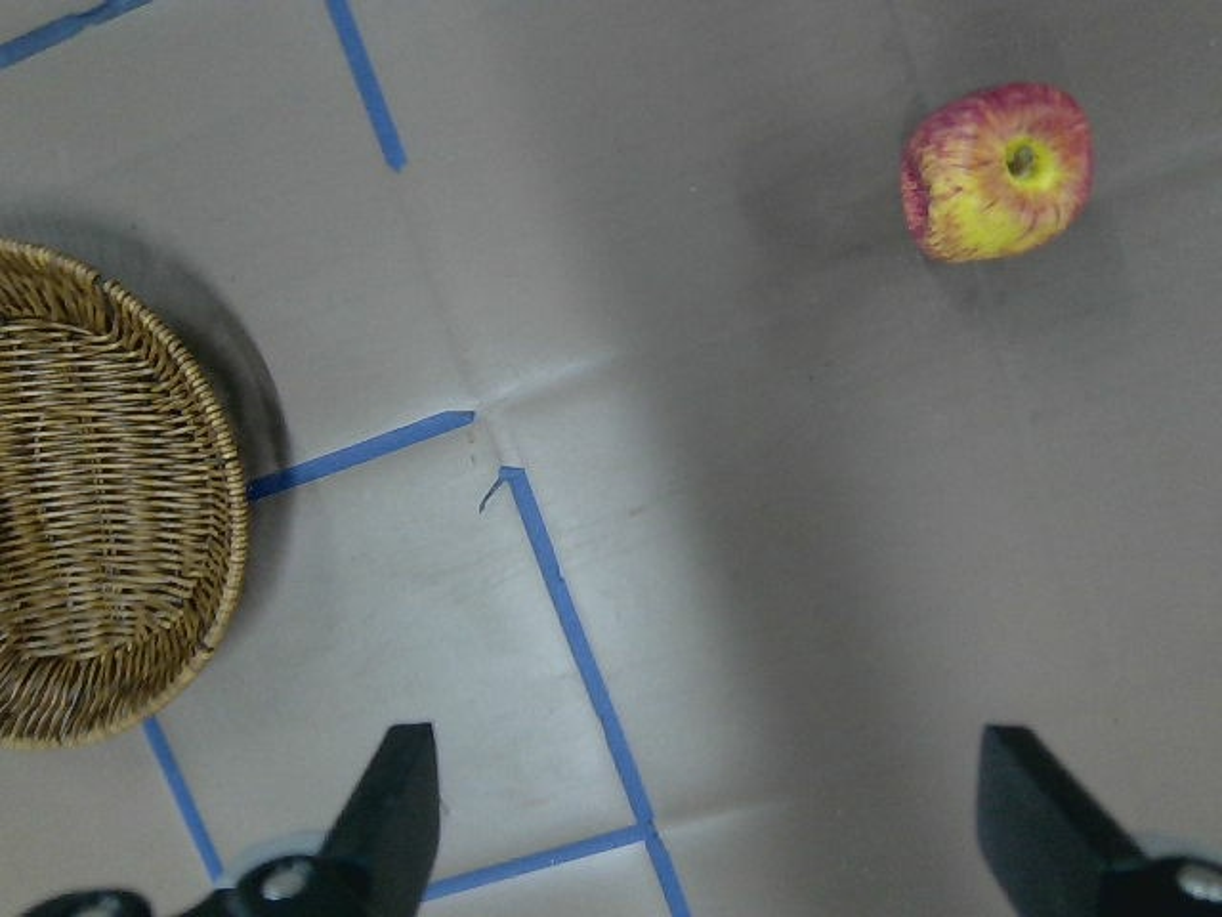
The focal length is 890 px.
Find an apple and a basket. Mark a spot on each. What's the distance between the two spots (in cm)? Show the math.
Apple: pixel (999, 167), depth ≈ 33.6 cm
Basket: pixel (125, 514), depth ≈ 44.1 cm
Difference in the image plane ≈ 41.4 cm
Depth difference = 44.1 - 33.6 = 10.5 cm
Distance = √(difference in the image plane² + depth difference²) = √(41.4² + 10.5²) = 42.7 cm
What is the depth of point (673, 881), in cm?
46.4
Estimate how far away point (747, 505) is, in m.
0.429
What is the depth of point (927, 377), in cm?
41.4
